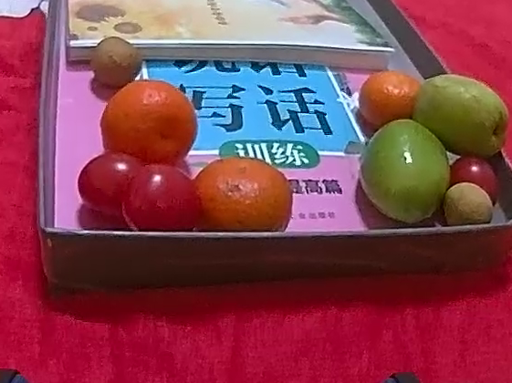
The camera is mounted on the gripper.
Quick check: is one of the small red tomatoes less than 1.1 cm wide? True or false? False
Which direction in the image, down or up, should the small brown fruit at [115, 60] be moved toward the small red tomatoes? down
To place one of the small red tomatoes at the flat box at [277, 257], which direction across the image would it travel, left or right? right
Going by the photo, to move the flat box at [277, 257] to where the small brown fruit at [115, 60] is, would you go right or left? left
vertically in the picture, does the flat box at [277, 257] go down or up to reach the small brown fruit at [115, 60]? up
